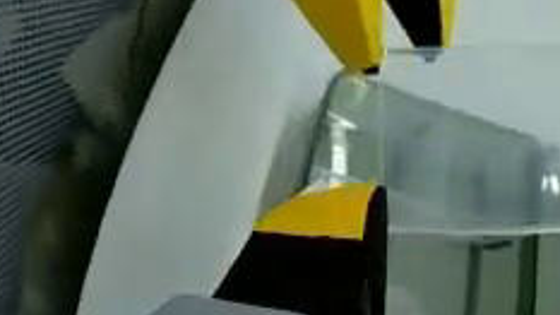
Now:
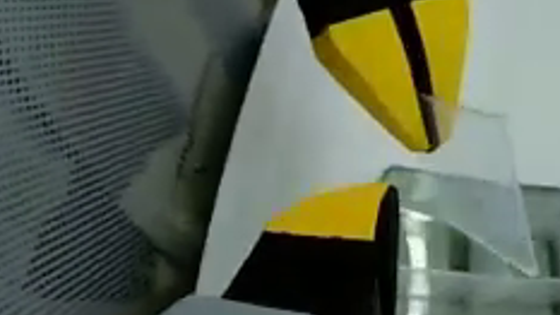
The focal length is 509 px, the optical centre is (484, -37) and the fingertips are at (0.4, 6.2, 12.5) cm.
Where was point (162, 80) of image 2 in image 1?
out of view
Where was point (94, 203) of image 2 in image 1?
[37, 66]
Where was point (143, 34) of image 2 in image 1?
out of view
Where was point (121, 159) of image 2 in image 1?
[71, 25]
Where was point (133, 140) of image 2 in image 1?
[86, 6]
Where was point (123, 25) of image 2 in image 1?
out of view
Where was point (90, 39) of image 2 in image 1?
out of view
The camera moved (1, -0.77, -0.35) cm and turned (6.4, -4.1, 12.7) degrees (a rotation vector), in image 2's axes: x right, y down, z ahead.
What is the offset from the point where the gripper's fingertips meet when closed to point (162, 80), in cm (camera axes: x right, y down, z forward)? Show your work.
Match in image 1: out of view, so can't triangulate
Depth by eye ≈ 22.2 cm
Right of the camera ≈ -16.8 cm
Down from the camera ≈ 6.1 cm
From the fingertips = (right, down, depth) - fingertips = (-16.8, 6.1, 22.2) - (0.4, 6.2, 12.5) = (-17.2, -0.1, 9.7) cm
Is that point where the fingertips would close? no
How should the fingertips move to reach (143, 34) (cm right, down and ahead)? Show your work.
Match in image 1: out of view, so can't triangulate
Depth by eye ≈ 21.1 cm
Right of the camera ≈ -17.1 cm
Down from the camera ≈ 3.6 cm
From the fingertips = (right, down, depth) - fingertips = (-17.1, 3.6, 21.1) - (0.4, 6.2, 12.5) = (-17.5, -2.6, 8.6) cm
Is that point where the fingertips would close? no
